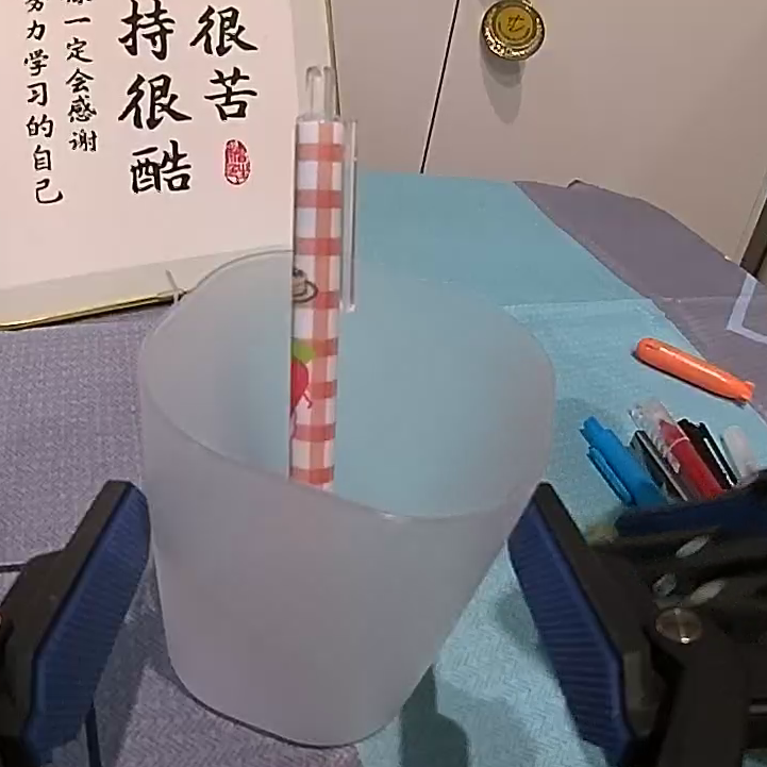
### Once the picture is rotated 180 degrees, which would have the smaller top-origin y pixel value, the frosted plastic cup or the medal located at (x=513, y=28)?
The frosted plastic cup

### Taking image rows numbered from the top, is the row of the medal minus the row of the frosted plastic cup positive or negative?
Negative

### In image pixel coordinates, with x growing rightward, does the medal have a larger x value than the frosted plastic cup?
Yes

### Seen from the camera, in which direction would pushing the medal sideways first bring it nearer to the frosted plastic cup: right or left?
Left

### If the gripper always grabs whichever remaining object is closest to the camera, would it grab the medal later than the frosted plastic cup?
Yes

